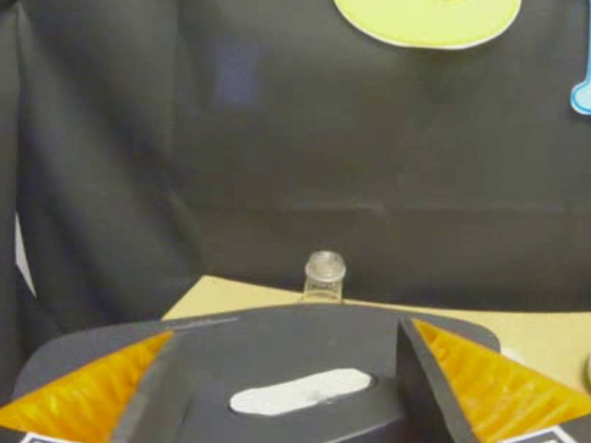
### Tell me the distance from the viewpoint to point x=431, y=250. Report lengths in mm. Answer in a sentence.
Along the camera's viewing axis, point x=431, y=250 is 764 millimeters out.

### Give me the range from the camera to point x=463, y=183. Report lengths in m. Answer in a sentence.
The z-distance from the camera to point x=463, y=183 is 0.712 meters.

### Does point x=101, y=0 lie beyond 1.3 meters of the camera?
No.

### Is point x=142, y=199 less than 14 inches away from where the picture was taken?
No.

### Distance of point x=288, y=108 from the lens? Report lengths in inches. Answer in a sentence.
Looking through the camera, point x=288, y=108 is about 27.6 inches away.

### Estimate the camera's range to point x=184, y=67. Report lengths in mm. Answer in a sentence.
Measured from the camera, point x=184, y=67 is 697 millimeters away.

